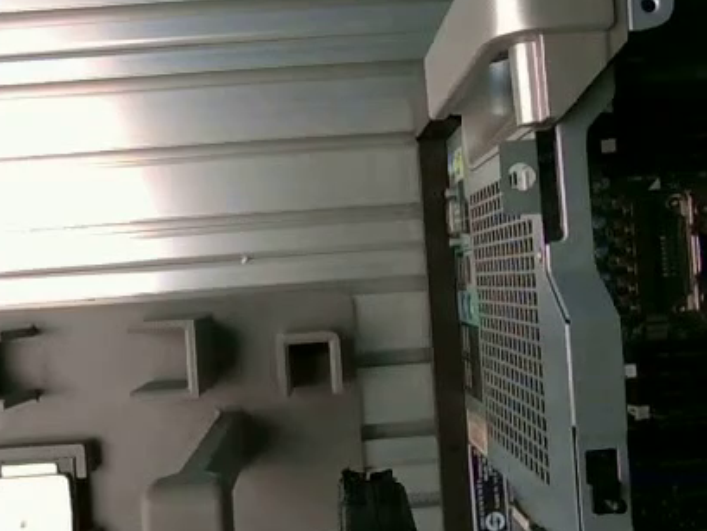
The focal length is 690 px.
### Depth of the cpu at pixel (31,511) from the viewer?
342 millimeters

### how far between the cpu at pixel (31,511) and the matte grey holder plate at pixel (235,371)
125 millimeters

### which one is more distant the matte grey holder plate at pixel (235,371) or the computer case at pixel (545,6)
The matte grey holder plate

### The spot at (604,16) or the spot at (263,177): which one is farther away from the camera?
The spot at (263,177)

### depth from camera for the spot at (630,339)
362 millimeters

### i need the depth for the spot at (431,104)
317 millimeters

